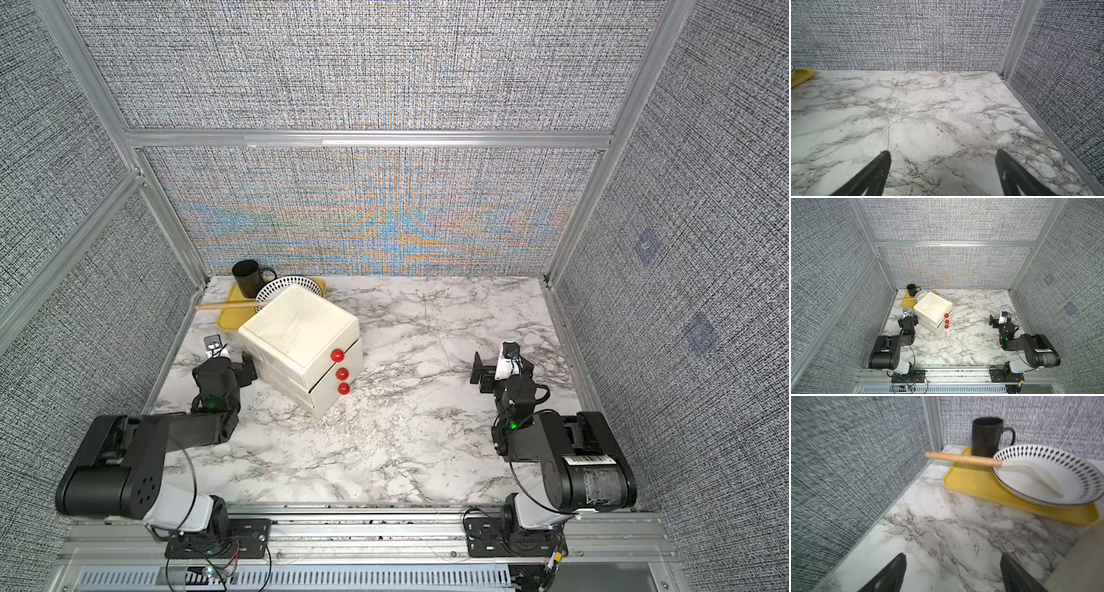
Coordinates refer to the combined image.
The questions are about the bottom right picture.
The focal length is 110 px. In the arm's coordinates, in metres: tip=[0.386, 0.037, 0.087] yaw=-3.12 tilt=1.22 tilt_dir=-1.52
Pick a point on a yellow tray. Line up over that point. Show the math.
Yellow tray: pixel (973, 480)
Going straight down, the gripper lands at: (954, 575)
Error right in the image ≈ 0.050 m
Error up in the image ≈ 0.173 m
Image right, in the arm's axes = (cos(yaw), sin(yaw)) = (cos(-3.12), sin(-3.12)) = (-1.000, -0.022)
Image up, in the arm's axes = (-sin(yaw), cos(yaw)) = (0.022, -1.000)
Move = error right * image right + error up * image up = 0.050 * (-1.000, -0.022) + 0.173 * (0.022, -1.000) = (-0.046, -0.174) m
Target = tip + move = (0.386, 0.037) + (-0.046, -0.174) = (0.340, -0.137) m
Length of the move = sqrt((-0.046)^2 + (-0.174)^2) = 0.180 m
Lined up already (within 0.02 m)? 0.180 >= 0.02, so no
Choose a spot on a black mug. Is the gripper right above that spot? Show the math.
Black mug: pixel (985, 436)
Going straight down, the gripper lands at: (954, 575)
Error right in the image ≈ 0.086 m
Error up in the image ≈ 0.255 m
Image right, in the arm's axes = (cos(yaw), sin(yaw)) = (cos(-3.12), sin(-3.12)) = (-1.000, -0.022)
Image up, in the arm's axes = (-sin(yaw), cos(yaw)) = (0.022, -1.000)
Move = error right * image right + error up * image up = 0.086 * (-1.000, -0.022) + 0.255 * (0.022, -1.000) = (-0.080, -0.257) m
Target = tip + move = (0.386, 0.037) + (-0.080, -0.257) = (0.306, -0.220) m
Length of the move = sqrt((-0.080)^2 + (-0.257)^2) = 0.269 m
Lined up (within 0.02 m)? 0.269 >= 0.02, so no
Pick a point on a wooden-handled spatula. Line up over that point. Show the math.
Wooden-handled spatula: pixel (964, 458)
Going straight down, the gripper lands at: (954, 575)
Error right in the image ≈ 0.028 m
Error up in the image ≈ 0.206 m
Image right, in the arm's axes = (cos(yaw), sin(yaw)) = (cos(-3.12), sin(-3.12)) = (-1.000, -0.022)
Image up, in the arm's axes = (-sin(yaw), cos(yaw)) = (0.022, -1.000)
Move = error right * image right + error up * image up = 0.028 * (-1.000, -0.022) + 0.206 * (0.022, -1.000) = (-0.023, -0.207) m
Target = tip + move = (0.386, 0.037) + (-0.023, -0.207) = (0.363, -0.170) m
Length of the move = sqrt((-0.023)^2 + (-0.207)^2) = 0.208 m
Lined up already (within 0.02 m)? 0.208 >= 0.02, so no
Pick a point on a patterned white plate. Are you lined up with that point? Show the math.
Patterned white plate: pixel (1072, 482)
Going straight down, the gripper lands at: (954, 575)
Error right in the image ≈ 0.249 m
Error up in the image ≈ 0.149 m
Image right, in the arm's axes = (cos(yaw), sin(yaw)) = (cos(-3.12), sin(-3.12)) = (-1.000, -0.022)
Image up, in the arm's axes = (-sin(yaw), cos(yaw)) = (0.022, -1.000)
Move = error right * image right + error up * image up = 0.249 * (-1.000, -0.022) + 0.149 * (0.022, -1.000) = (-0.246, -0.154) m
Target = tip + move = (0.386, 0.037) + (-0.246, -0.154) = (0.140, -0.117) m
Length of the move = sqrt((-0.246)^2 + (-0.154)^2) = 0.290 m
Lined up (within 0.02 m)? 0.290 >= 0.02, so no
